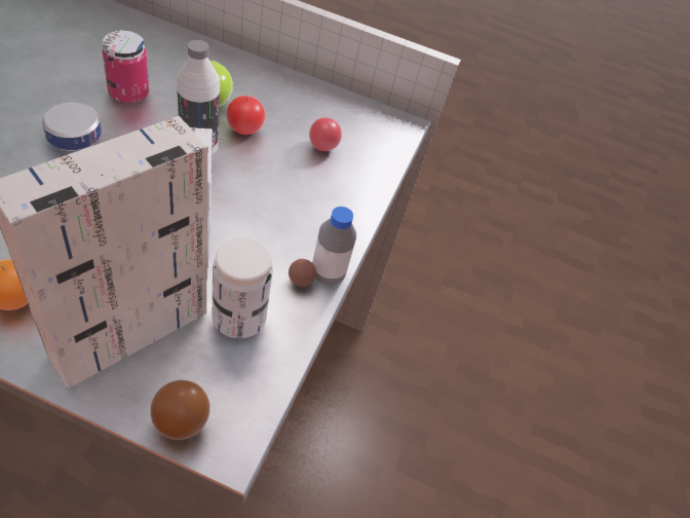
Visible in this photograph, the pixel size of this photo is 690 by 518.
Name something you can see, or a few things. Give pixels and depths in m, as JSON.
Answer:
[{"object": "ball", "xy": [324, 134], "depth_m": 1.048}, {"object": "box", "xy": [110, 244], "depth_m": 0.620}, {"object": "bottle", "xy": [335, 247], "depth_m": 0.846}]

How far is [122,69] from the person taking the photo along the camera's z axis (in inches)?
40.34

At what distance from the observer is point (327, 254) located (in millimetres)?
861

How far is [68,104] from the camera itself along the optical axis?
1.00 meters

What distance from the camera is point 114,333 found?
0.73 meters

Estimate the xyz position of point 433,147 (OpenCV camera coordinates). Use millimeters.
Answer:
(335, -421, 2382)

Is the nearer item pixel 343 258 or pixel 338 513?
pixel 343 258

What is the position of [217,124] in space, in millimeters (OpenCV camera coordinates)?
(-205, -215, 1005)

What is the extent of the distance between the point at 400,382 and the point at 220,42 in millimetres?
986

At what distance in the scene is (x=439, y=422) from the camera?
166.2 cm

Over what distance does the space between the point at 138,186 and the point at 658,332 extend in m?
1.86

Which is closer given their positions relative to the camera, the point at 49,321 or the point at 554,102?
the point at 49,321

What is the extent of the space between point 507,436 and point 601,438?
0.880 feet

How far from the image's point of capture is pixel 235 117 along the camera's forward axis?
3.416ft

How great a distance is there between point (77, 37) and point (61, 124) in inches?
11.69

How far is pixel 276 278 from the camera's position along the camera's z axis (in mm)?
901

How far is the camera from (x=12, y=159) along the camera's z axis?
95.6 centimetres

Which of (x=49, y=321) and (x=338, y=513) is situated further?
(x=338, y=513)
